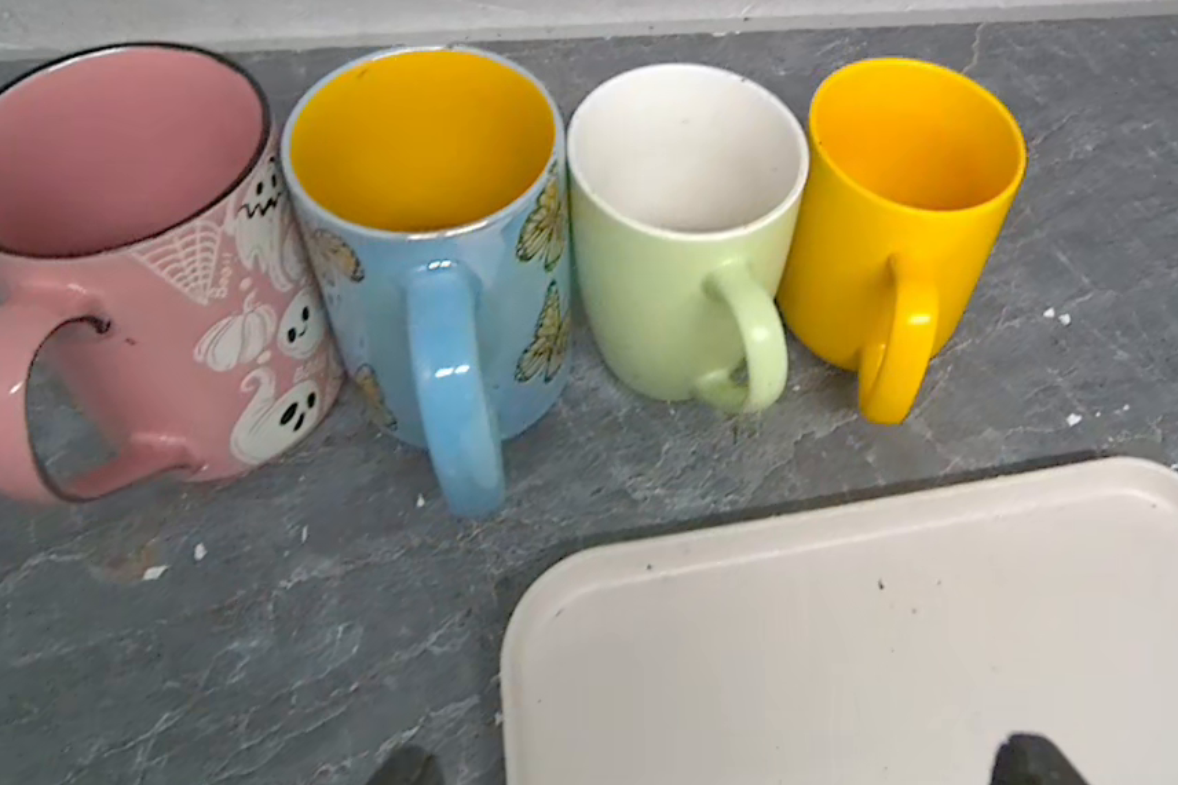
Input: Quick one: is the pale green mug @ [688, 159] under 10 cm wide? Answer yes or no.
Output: Yes
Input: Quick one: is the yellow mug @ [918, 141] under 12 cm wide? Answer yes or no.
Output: Yes
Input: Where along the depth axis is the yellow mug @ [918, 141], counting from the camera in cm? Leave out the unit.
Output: 37.6
